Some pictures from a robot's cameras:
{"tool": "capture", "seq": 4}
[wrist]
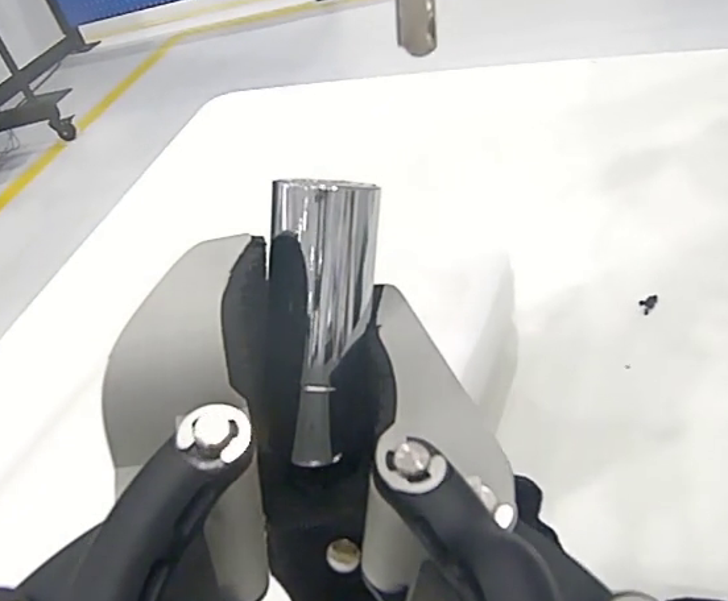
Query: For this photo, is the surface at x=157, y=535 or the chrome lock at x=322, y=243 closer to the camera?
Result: The surface at x=157, y=535 is closest.
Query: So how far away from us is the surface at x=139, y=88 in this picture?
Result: Approximately 268.8 centimeters.
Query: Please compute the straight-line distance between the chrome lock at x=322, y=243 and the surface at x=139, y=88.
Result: About 290.2 centimeters, straight-line.
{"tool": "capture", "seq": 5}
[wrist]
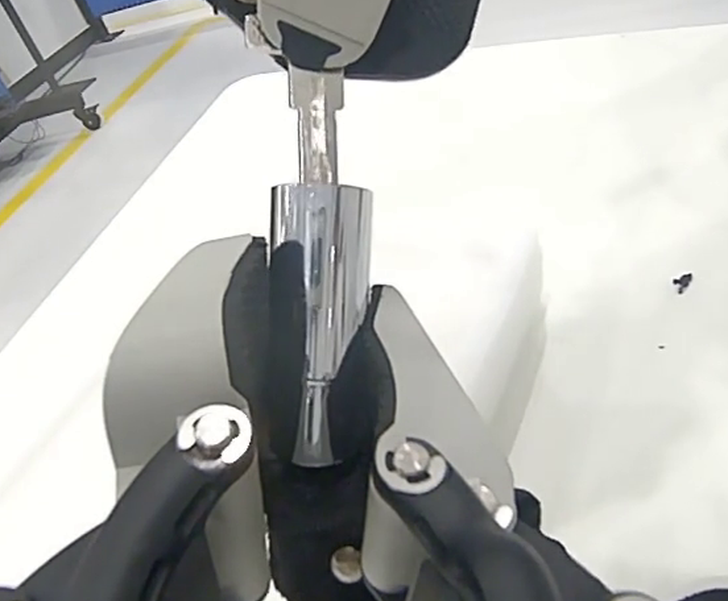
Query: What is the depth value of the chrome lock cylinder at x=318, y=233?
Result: It's 11.0 centimeters away.
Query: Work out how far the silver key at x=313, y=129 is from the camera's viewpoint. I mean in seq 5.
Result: I'd estimate 11.5 centimeters.
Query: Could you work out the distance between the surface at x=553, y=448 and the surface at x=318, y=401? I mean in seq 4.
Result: approx 20.1 centimeters
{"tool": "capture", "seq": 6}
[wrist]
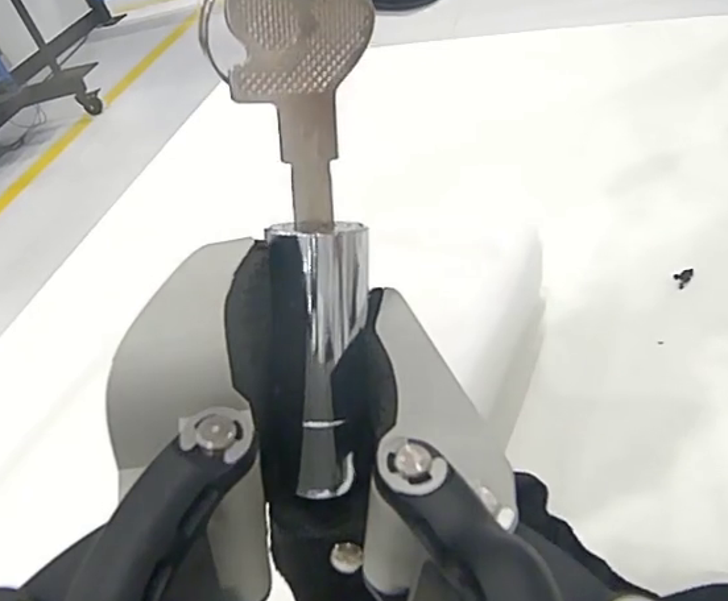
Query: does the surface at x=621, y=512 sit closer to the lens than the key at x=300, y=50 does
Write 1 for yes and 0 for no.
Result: 0
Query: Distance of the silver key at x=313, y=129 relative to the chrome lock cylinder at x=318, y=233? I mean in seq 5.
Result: 2.0 centimeters or so.
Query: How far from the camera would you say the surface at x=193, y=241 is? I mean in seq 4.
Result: Somewhere near 47.3 centimeters.
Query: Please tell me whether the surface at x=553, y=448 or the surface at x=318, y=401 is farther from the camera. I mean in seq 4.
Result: The surface at x=553, y=448 is farther.
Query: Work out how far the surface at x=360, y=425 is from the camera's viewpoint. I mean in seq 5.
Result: Roughly 10.9 centimeters from the viewpoint.
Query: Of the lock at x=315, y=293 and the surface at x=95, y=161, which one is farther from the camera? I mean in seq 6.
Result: Probably the surface at x=95, y=161.
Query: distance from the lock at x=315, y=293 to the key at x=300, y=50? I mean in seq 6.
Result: They're about 4.0 centimeters apart.
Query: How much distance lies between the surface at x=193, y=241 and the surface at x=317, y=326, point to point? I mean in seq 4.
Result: Close to 38.0 centimeters.
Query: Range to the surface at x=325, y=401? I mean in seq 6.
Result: 10.7 centimeters, roughly.
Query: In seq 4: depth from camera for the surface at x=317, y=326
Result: It's roughly 11.6 centimeters from the lens.
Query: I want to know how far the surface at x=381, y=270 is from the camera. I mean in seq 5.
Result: Its depth is about 33.8 centimeters.
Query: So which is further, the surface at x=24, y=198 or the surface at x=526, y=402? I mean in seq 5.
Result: The surface at x=24, y=198 is further away.
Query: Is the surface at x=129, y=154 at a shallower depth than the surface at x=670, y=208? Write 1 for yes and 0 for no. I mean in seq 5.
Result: 0
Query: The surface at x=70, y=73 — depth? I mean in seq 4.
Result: 318.0 centimeters, roughly.
